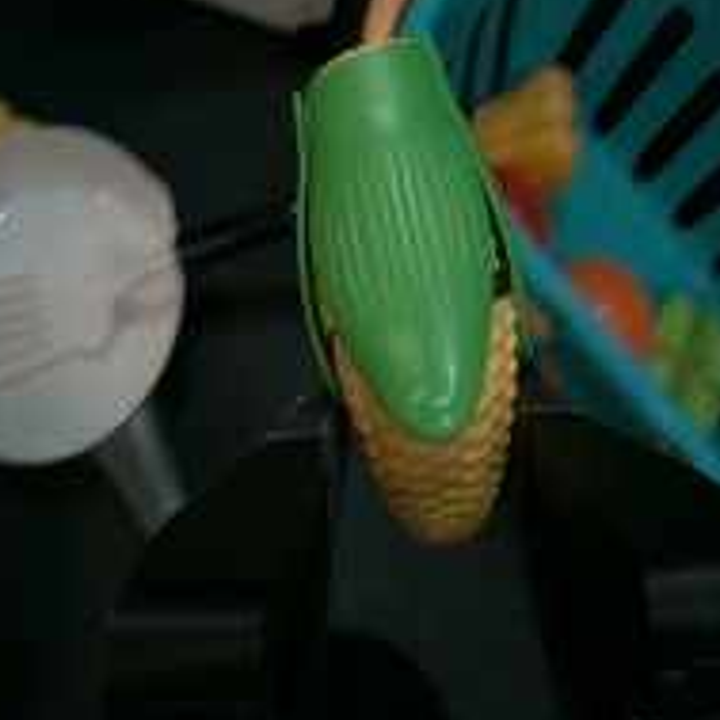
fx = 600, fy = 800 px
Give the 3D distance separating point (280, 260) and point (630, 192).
About 8.0 inches apart.
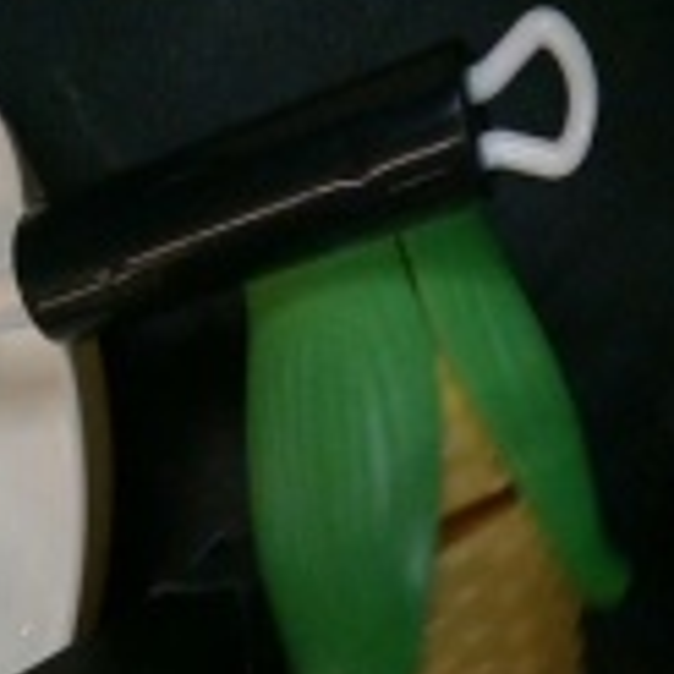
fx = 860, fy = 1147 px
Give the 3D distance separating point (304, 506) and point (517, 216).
About 2.4 inches apart.
